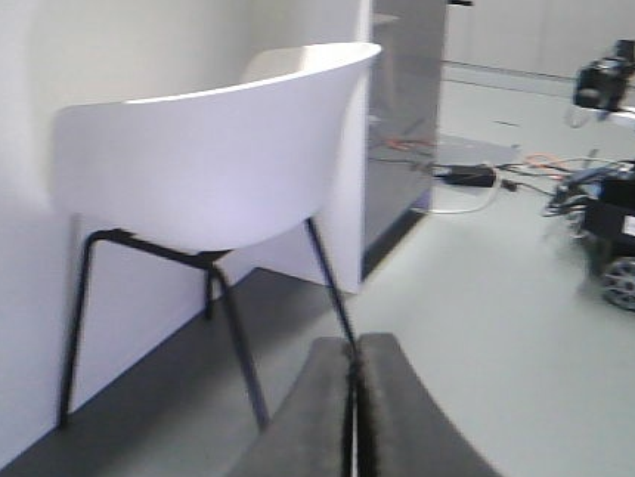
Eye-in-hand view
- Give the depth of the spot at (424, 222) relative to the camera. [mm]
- 2426 mm
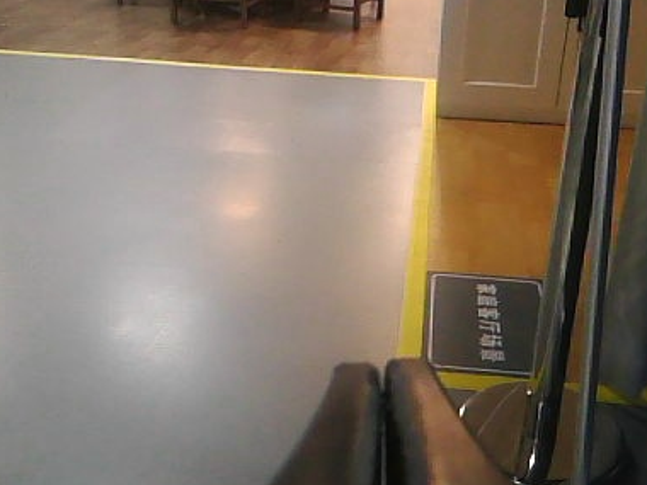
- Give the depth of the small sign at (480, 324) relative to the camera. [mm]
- 1927 mm
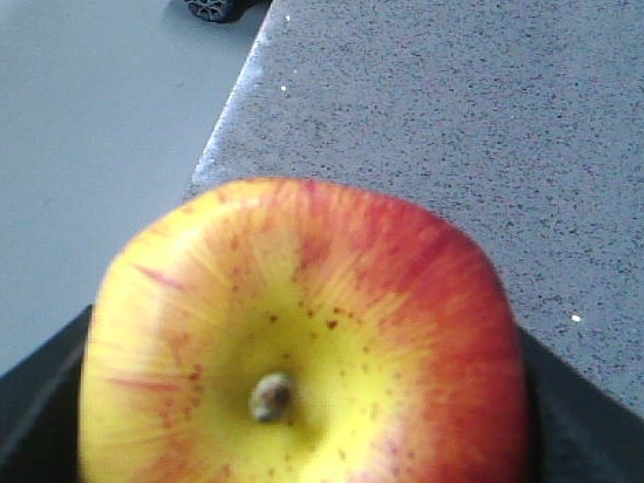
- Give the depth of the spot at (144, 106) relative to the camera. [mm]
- 1699 mm
